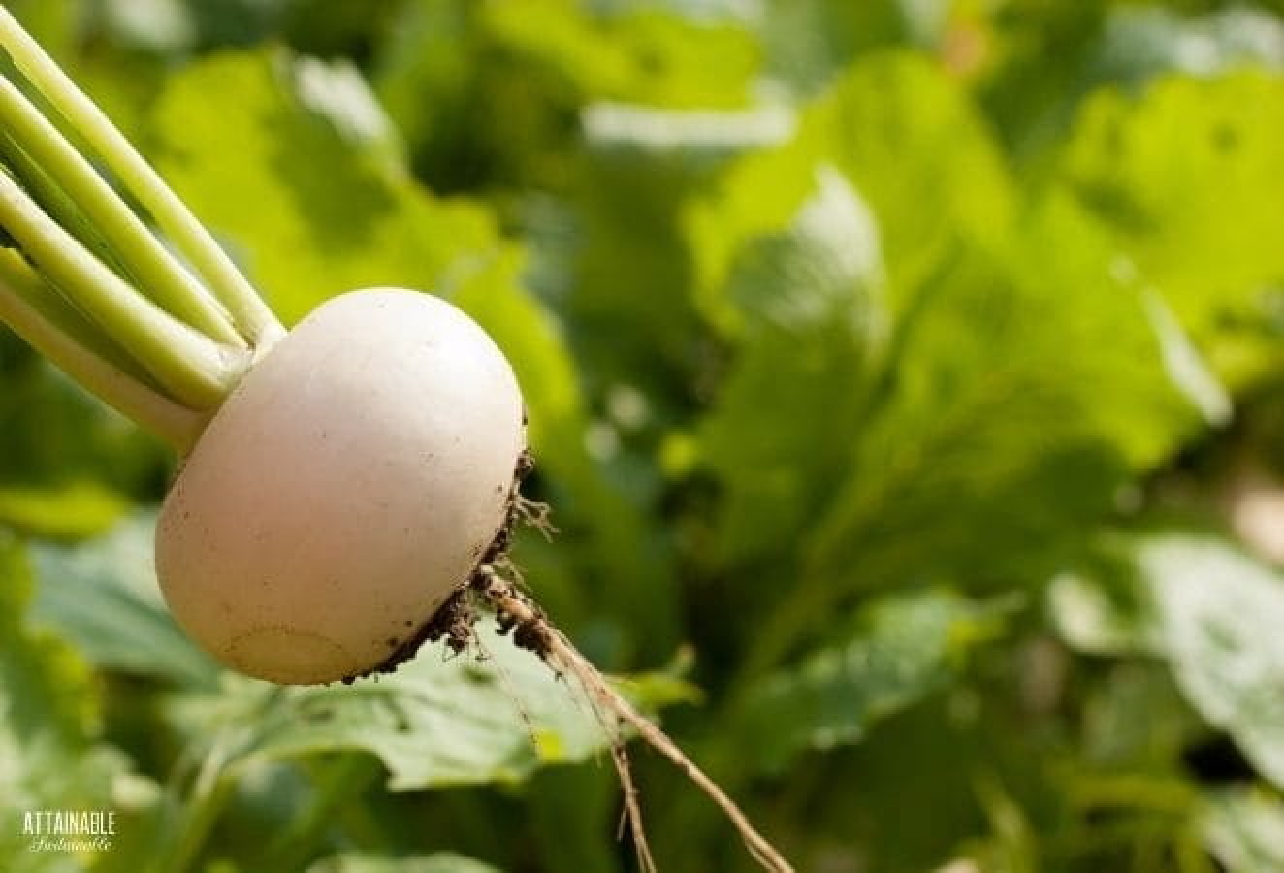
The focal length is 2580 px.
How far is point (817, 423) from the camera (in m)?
0.64
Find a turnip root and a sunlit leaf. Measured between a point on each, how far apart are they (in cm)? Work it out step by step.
Turnip root: at (342, 487), depth ≈ 44.7 cm
Sunlit leaf: at (427, 716), depth ≈ 51.4 cm
Gap in the image plane ≈ 4.8 cm
Depth gap = 51.4 - 44.7 = 6.7 cm
Total distance = sqrt(gap in the image plane^2 + depth gap^2) = sqrt(4.8^2 + 6.7^2) = 8.2 cm
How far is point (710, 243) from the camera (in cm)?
65.3
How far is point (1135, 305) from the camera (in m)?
0.59
